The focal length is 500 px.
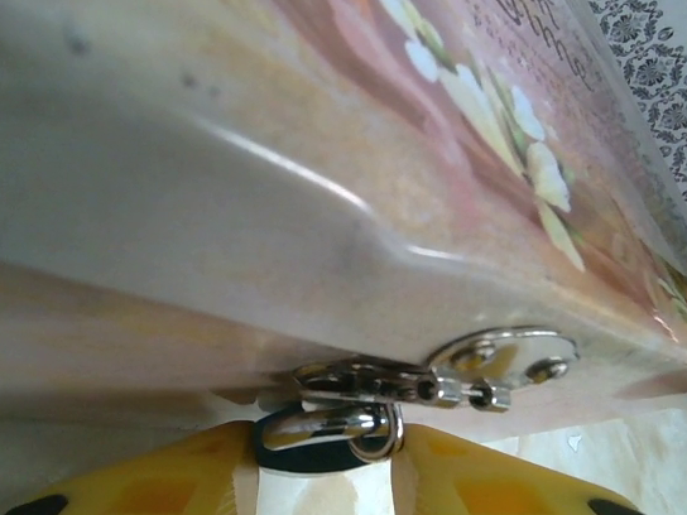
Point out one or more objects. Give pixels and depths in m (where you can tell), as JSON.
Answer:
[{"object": "padlock", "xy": [311, 446]}, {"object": "hasp", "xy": [500, 357], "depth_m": 0.061}]

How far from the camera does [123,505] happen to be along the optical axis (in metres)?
0.06

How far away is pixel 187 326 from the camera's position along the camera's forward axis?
53 mm

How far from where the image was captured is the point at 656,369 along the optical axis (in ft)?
0.25

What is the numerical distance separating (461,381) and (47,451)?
7.2 centimetres

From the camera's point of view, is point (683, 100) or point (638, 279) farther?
point (683, 100)

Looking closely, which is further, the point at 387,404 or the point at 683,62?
the point at 683,62

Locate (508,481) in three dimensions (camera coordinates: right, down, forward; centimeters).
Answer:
(2.4, 3.2, 7.1)

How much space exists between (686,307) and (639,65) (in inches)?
24.81

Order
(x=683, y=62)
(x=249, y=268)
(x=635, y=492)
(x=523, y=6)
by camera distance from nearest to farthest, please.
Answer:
(x=249, y=268)
(x=523, y=6)
(x=635, y=492)
(x=683, y=62)

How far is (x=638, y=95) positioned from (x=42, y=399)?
70.0cm

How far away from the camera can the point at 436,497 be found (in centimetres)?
6.5

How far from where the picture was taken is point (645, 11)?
0.58 m

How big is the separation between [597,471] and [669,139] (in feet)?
1.68

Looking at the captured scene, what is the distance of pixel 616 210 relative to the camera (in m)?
0.08

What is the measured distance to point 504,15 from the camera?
83 millimetres

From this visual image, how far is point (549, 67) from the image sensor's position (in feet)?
0.30

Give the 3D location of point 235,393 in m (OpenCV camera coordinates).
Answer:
(-0.018, 0.023, 0.083)
